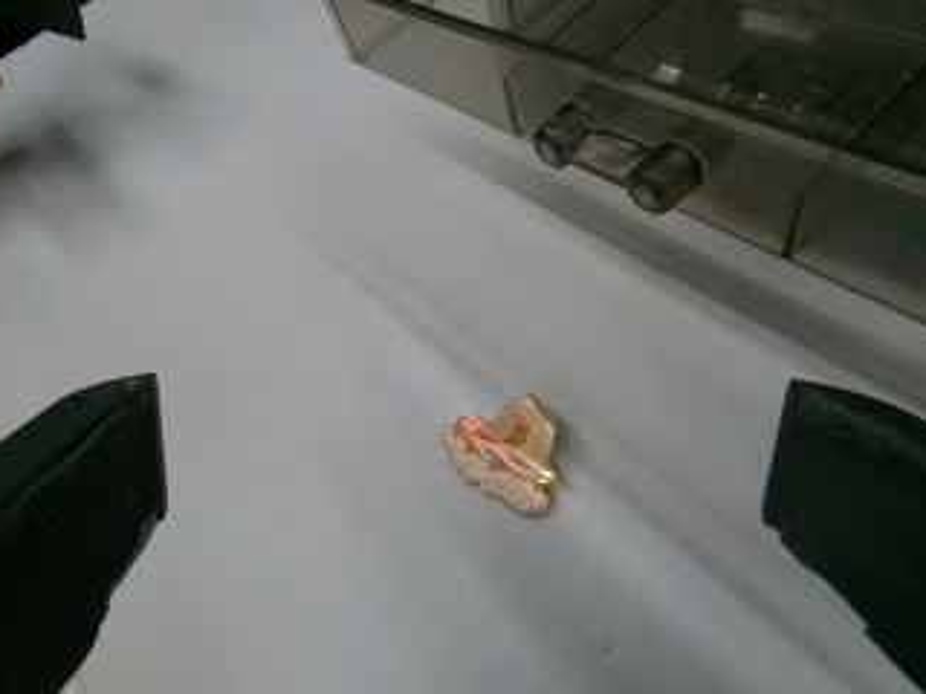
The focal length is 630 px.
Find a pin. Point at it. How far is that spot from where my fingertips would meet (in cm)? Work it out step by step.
Where the fingertips would meet: at (448, 383), depth ≈ 11.2 cm
Pin: at (499, 452), depth ≈ 18.4 cm
Ahead = object depth - fingertip depth = 18.4 - 11.2 = 7.2 cm
Right of the fingertips ≈ 2.1 cm
Down from the fingertips ≈ 2.4 cm
Total distance = √(ahead² + right² + down²) = √(7.2² + 2.1² + 2.4²) = 7.9 cm
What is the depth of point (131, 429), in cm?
7.6
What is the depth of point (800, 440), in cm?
7.9
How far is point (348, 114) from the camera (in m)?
0.315
